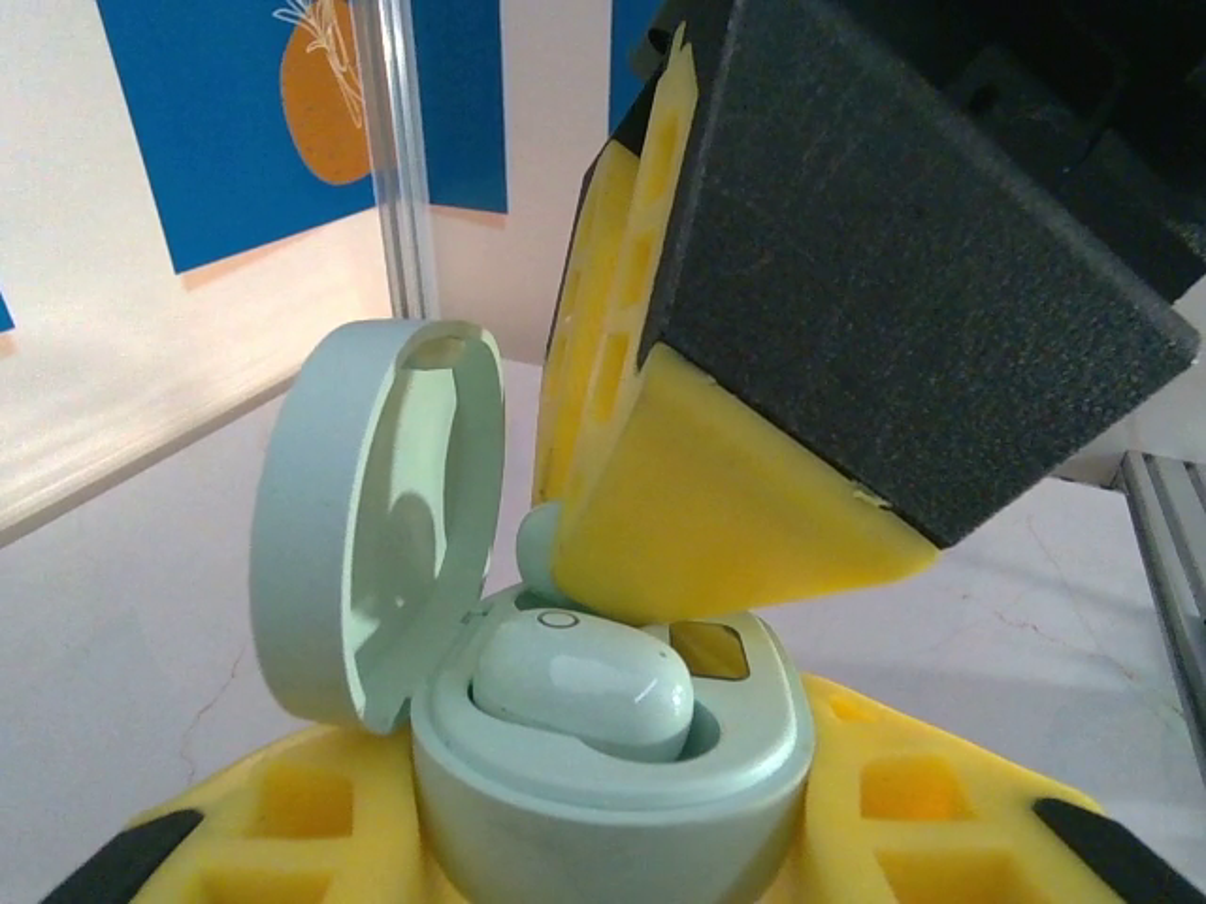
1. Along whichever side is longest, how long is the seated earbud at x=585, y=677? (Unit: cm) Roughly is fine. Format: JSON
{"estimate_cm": 2}
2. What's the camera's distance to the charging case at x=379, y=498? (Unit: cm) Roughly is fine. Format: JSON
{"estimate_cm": 8}
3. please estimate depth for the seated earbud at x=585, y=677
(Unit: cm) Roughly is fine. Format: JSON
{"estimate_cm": 7}
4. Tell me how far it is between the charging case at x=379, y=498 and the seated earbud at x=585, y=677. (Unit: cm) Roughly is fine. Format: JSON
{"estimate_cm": 3}
